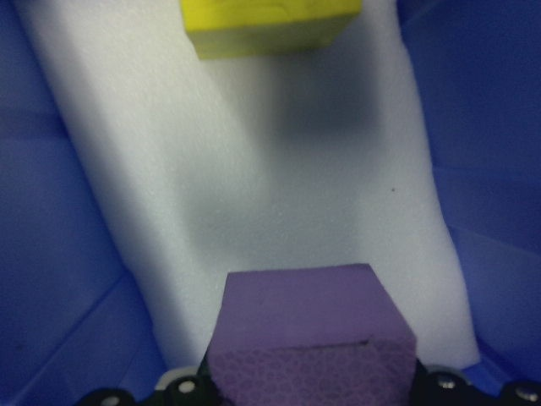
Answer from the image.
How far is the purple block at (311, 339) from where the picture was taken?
Maybe 4.2 in.
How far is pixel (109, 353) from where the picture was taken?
Maybe 6.6 in.
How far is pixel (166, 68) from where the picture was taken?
Maybe 7.6 in.
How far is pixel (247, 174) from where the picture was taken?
Maybe 8.1 in.
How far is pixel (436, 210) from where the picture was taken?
Maybe 8.6 in.
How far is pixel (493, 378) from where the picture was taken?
Maybe 8.5 in.
